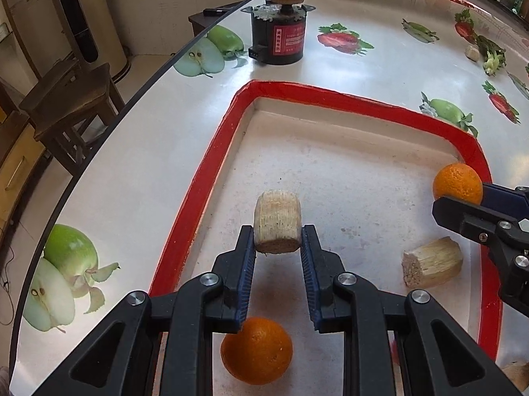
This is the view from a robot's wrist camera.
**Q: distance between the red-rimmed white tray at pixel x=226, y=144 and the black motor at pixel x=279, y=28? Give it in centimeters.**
13.4

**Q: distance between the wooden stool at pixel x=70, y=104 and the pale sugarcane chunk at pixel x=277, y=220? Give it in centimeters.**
99.5

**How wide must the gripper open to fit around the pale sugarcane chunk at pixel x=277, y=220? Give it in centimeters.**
2.3

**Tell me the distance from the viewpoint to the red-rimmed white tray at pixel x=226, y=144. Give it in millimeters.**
160

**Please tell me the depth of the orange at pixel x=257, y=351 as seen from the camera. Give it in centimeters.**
8.5

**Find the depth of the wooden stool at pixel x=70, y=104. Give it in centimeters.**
66.0

